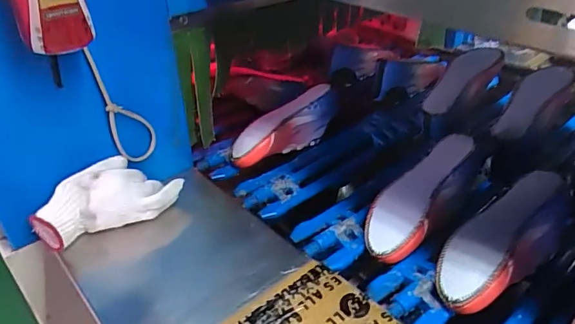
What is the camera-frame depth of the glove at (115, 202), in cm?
59.7
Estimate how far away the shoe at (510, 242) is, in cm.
55.8
